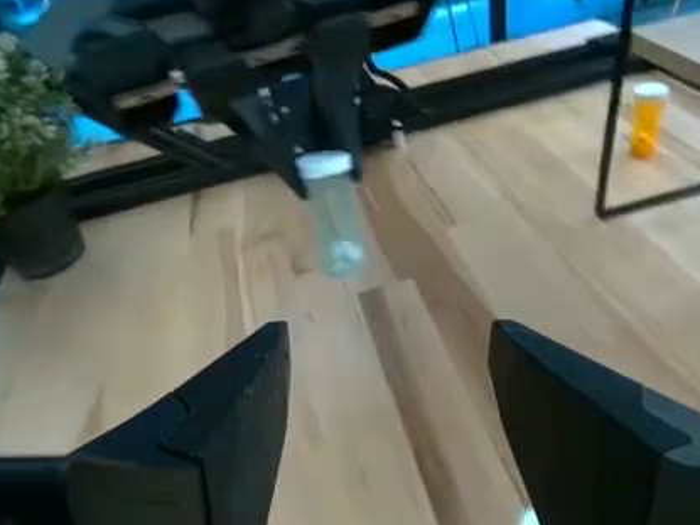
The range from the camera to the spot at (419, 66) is seventy-four centimetres.
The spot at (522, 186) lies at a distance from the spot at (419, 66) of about thirty-two centimetres.
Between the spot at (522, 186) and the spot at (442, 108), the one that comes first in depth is the spot at (522, 186).
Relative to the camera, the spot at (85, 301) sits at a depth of forty-seven centimetres.
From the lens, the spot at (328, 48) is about twenty-seven centimetres away.
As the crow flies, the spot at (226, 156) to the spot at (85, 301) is twenty-one centimetres.
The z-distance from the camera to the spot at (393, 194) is fifty-two centimetres.
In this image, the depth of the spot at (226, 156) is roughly fifty-eight centimetres.
